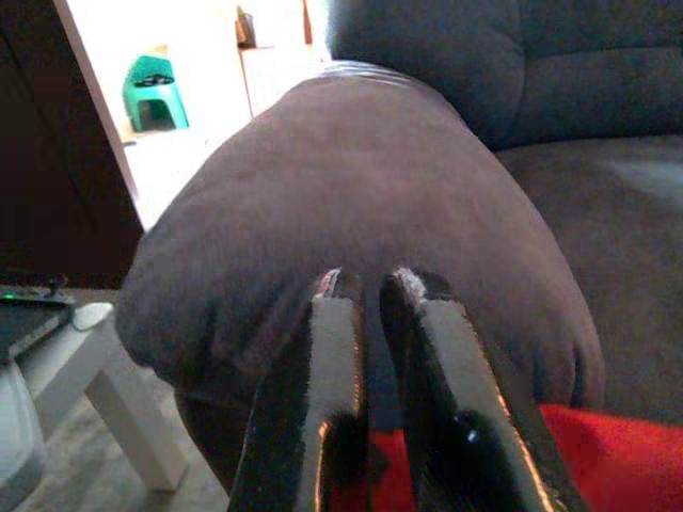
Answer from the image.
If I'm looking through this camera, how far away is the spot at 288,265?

19.2 cm

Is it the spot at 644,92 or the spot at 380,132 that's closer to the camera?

The spot at 380,132

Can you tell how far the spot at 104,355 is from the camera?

51.5 cm

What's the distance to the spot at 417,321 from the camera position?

7.3 cm

